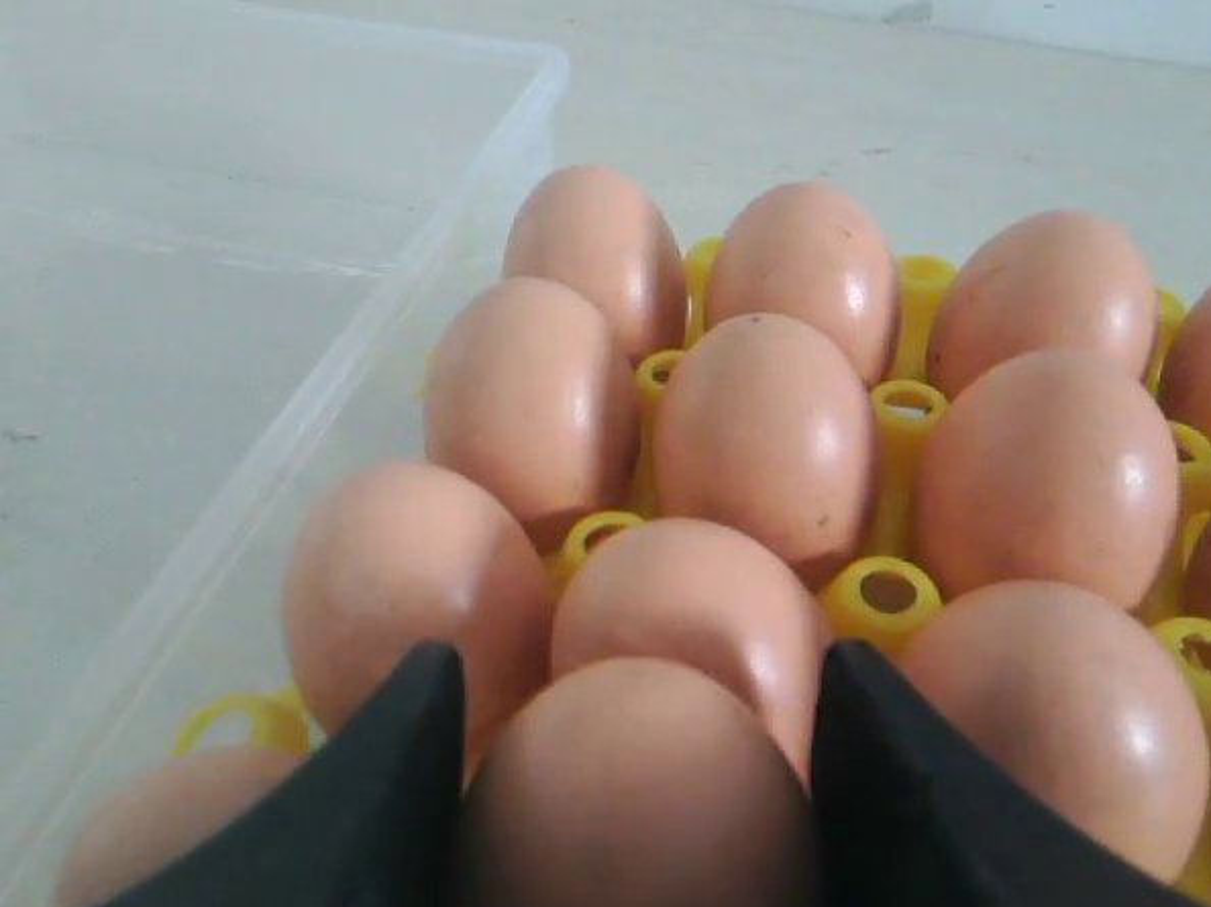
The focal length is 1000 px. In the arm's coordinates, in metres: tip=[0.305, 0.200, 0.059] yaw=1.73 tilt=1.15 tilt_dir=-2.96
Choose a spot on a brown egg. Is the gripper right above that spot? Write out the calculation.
Brown egg: pixel (635, 836)
Spot straight below the gripper: (644, 712)
Offset right in the picture: about -0.001 m
Offset up in the picture: about -0.023 m
Picture right, in the arm's axes = (cos(yaw), sin(yaw)) = (cos(1.73), sin(1.73)) = (-0.159, 0.987)
Picture up, in the arm's axes = (-sin(yaw), cos(yaw)) = (-0.987, -0.159)
Move = offset right * picture right + offset up * picture up = -0.001 * (-0.159, 0.987) + (-0.023) * (-0.987, -0.159) = (0.023, 0.003) m
Goal = tip + move = (0.305, 0.200) + (0.023, 0.003) = (0.328, 0.203) m
Distance to move = sqrt(0.023^2 + 0.003^2) = 0.023 m
Lined up (within 0.02 m)? 0.023 >= 0.02, so no
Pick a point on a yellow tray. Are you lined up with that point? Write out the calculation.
Yellow tray: pixel (889, 596)
Spot straight below the gripper: (644, 712)
Offset right in the picture: about 0.041 m
Offset up in the picture: about 0.042 m
Picture right, in the arm's axes = (cos(yaw), sin(yaw)) = (cos(1.73), sin(1.73)) = (-0.159, 0.987)
Picture up, in the arm's axes = (-sin(yaw), cos(yaw)) = (-0.987, -0.159)
Move = offset right * picture right + offset up * picture up = 0.041 * (-0.159, 0.987) + 0.042 * (-0.987, -0.159) = (-0.048, 0.034) m
Goal = tip + move = (0.305, 0.200) + (-0.048, 0.034) = (0.257, 0.234) m
Distance to move = sqrt((-0.048)^2 + 0.034^2) = 0.059 m
Lined up (within 0.02 m)? 0.059 >= 0.02, so no
